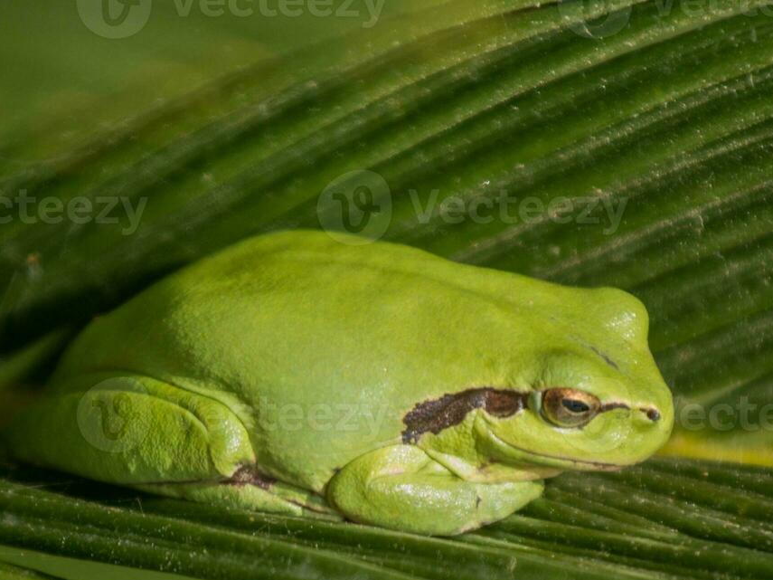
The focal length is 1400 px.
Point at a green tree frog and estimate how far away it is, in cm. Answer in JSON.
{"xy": [354, 384], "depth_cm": 8.7}
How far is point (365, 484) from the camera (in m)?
0.090
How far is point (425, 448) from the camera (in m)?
0.092
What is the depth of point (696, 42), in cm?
8.6
